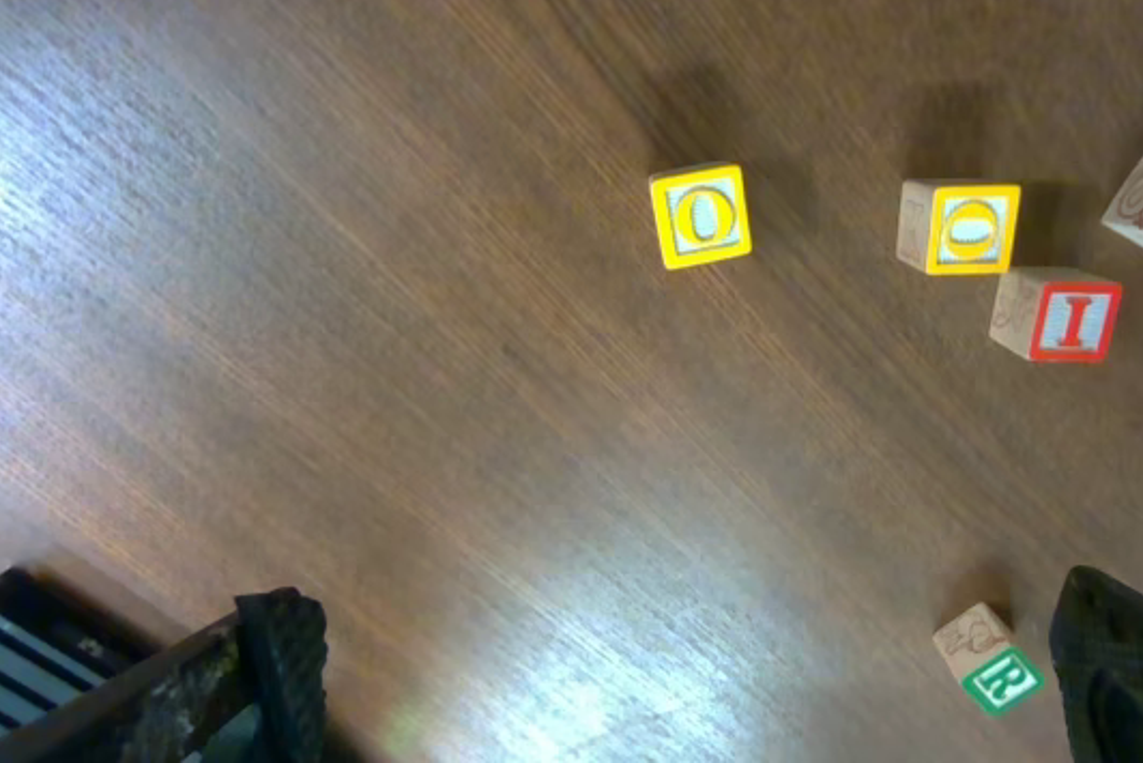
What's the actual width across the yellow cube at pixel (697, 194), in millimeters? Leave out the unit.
31
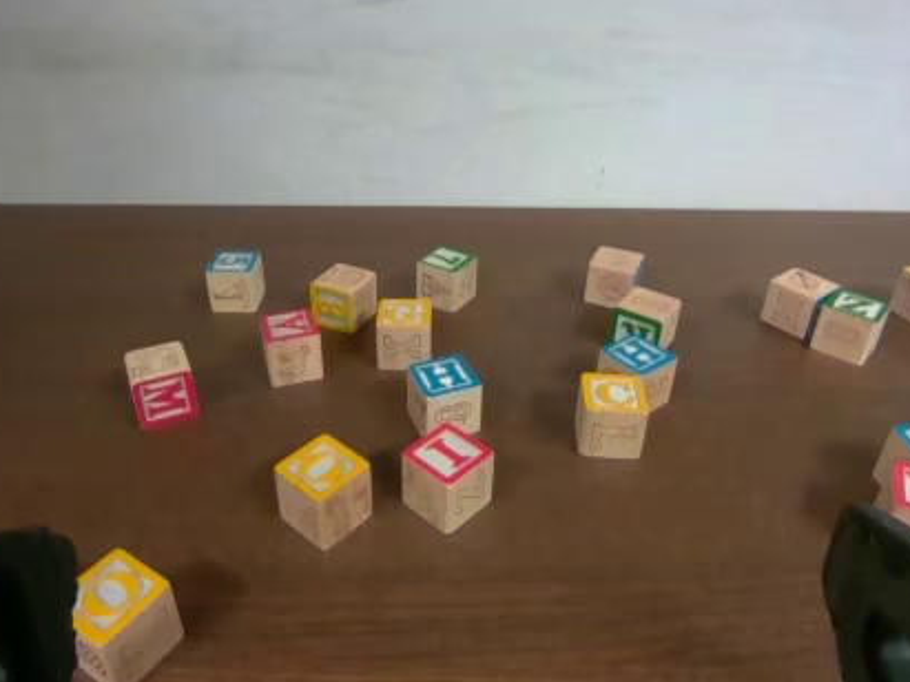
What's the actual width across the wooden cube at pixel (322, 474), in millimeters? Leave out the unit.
46
